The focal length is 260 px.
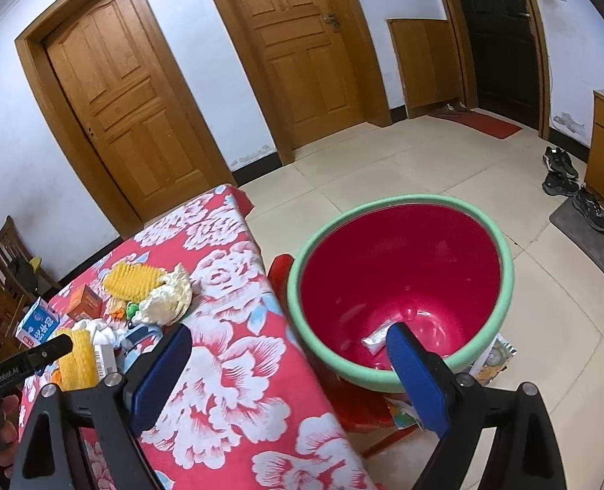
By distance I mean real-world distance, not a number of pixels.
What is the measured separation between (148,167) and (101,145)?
0.45 metres

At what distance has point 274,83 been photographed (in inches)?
65.36

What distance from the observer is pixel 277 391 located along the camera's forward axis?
0.17 meters

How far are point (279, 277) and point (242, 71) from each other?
155.9 centimetres

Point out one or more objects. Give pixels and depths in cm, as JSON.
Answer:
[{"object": "red basin", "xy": [479, 230], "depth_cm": 25.2}]

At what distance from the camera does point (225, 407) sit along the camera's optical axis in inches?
6.73

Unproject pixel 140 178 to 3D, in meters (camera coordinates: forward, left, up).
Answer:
(1.729, 1.252, 0.532)

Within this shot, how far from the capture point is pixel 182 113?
1.51m

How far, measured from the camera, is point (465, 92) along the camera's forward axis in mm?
1806

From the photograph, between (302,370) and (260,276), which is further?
(260,276)

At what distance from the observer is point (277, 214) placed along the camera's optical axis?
1.40m

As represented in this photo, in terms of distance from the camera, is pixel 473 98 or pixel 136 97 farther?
pixel 473 98

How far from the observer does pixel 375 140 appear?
1768 mm

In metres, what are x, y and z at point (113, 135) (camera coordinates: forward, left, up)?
(1.459, 1.383, 0.836)

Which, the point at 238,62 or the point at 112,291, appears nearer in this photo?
the point at 112,291

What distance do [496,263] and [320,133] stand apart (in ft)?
6.67

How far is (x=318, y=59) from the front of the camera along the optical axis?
1.66 m

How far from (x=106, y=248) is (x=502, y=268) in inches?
89.81
